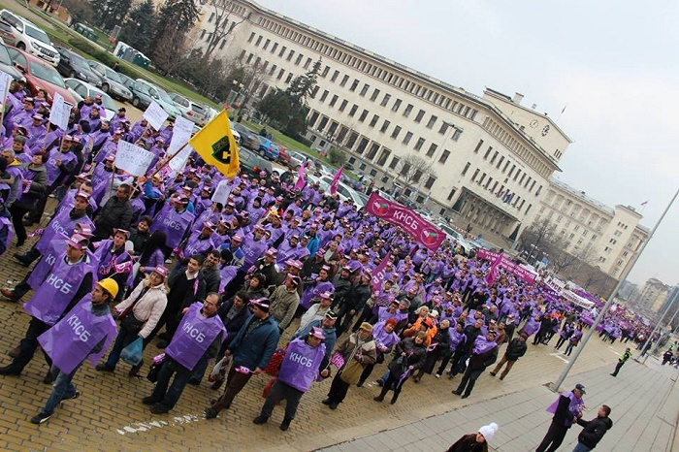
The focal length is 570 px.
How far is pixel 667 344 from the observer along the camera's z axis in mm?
70750

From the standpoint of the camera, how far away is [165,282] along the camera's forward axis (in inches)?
292

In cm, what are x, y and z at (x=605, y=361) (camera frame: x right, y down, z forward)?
(1355, 689, 2925)

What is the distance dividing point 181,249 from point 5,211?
362cm

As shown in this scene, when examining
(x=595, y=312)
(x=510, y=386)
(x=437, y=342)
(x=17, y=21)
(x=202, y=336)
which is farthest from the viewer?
(x=595, y=312)

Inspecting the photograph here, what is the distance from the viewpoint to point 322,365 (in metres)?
8.52

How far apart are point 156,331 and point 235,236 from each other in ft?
7.83

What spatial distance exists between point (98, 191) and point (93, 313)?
204 inches

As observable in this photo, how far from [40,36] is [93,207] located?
2238cm

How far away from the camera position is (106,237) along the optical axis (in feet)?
30.3

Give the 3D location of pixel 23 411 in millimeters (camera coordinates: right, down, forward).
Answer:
(-3193, 1878, 5812)

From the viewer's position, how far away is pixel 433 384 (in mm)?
13328

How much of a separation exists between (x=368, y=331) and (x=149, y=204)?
5060 mm

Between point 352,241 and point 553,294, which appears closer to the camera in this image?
point 352,241

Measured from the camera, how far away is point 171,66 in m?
58.9

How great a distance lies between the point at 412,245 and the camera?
76.2 feet

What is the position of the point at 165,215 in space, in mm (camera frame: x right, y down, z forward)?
(-3074, -180, 10148)

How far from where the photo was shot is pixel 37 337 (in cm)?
615

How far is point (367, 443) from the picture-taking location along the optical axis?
8.46 meters

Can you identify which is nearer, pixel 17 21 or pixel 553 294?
pixel 17 21

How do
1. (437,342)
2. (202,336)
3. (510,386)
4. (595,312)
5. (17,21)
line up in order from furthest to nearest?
1. (595,312)
2. (17,21)
3. (510,386)
4. (437,342)
5. (202,336)

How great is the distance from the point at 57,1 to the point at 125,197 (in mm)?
70710

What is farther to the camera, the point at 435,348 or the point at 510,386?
the point at 510,386
